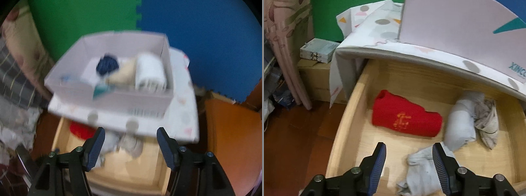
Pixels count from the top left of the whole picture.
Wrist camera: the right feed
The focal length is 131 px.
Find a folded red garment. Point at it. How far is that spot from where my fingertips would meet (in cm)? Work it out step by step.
Where the fingertips would meet: at (408, 143), depth ≈ 13.1 cm
Folded red garment: at (406, 120), depth ≈ 21.3 cm
Ahead = object depth - fingertip depth = 21.3 - 13.1 = 8.2 cm
Right of the fingertips ≈ -0.3 cm
Down from the fingertips ≈ -1.8 cm
Distance = sqrt(ahead^2 + right^2 + down^2) = sqrt(8.2^2 + (-0.3)^2 + (-1.8)^2) = 8.4 cm
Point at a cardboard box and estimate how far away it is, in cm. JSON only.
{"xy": [313, 79], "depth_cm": 44.7}
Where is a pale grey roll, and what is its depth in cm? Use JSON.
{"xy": [460, 125], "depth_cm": 22.3}
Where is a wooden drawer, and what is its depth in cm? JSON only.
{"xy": [343, 133], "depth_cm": 15.0}
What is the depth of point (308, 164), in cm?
40.3
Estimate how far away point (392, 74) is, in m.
0.325
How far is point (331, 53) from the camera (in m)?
0.447
